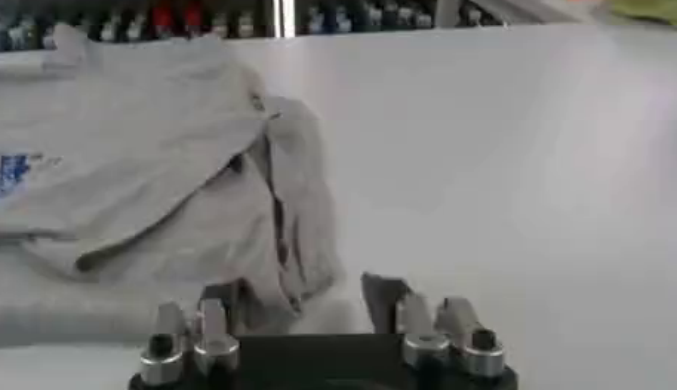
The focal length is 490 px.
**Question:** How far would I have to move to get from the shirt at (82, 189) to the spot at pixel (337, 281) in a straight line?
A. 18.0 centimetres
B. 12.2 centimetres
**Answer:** A

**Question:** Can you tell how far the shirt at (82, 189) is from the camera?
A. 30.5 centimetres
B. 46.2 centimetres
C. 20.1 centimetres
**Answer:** A

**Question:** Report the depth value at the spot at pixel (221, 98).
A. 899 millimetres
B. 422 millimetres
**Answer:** B

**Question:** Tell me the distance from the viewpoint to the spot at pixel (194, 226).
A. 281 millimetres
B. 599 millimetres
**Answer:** A

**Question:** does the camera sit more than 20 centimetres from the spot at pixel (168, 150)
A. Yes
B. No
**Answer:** A

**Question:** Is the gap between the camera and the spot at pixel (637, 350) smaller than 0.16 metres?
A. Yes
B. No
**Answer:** B

